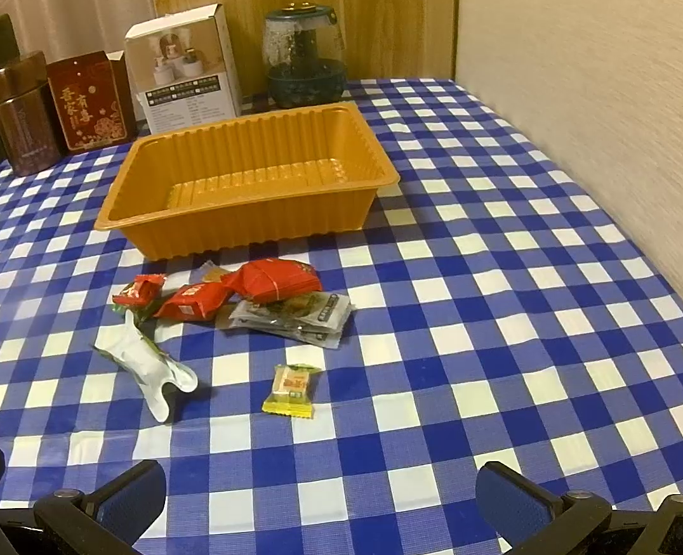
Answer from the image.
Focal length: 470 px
[request] Say how far the spot at (222, 17) is from the spot at (61, 217). Report lengths in millimeters.
[reply] 384 millimetres
[request] Say how far the spot at (103, 47) is from the spot at (39, 447). Report lengths in millimeters.
[reply] 1578 millimetres
[request] Say how far the spot at (641, 459) is from the spot at (404, 210). Report lengths in millimeters.
[reply] 325 millimetres
[request] For this image, is the camera closer to the spot at (222, 17) or not, when compared with the spot at (389, 249)? True or false?
[reply] false
